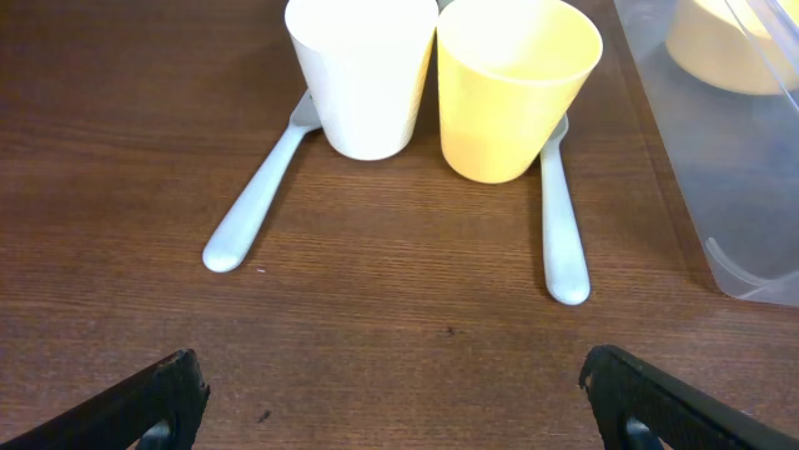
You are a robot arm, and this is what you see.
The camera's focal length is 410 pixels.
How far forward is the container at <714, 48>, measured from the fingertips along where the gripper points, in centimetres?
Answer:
22.4 centimetres.
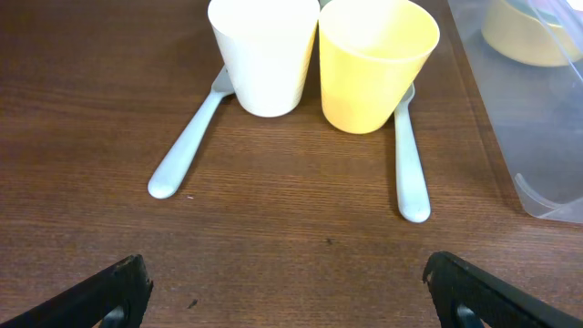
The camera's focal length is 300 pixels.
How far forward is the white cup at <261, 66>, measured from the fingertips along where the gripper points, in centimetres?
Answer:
13.9 centimetres.
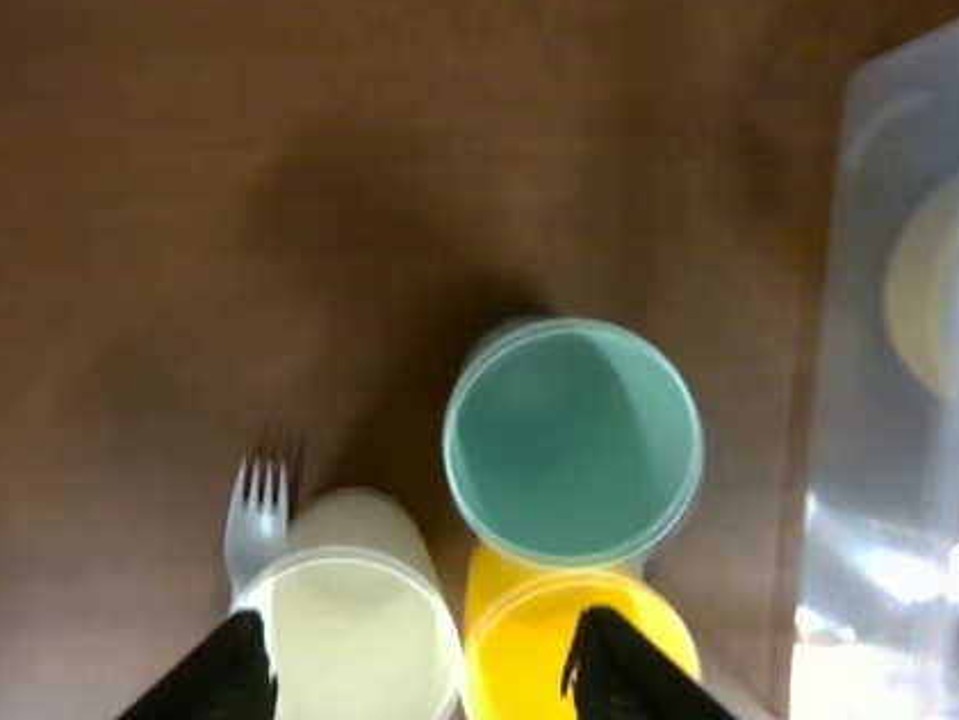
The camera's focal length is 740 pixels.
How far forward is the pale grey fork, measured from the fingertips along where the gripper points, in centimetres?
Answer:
18.0 centimetres.
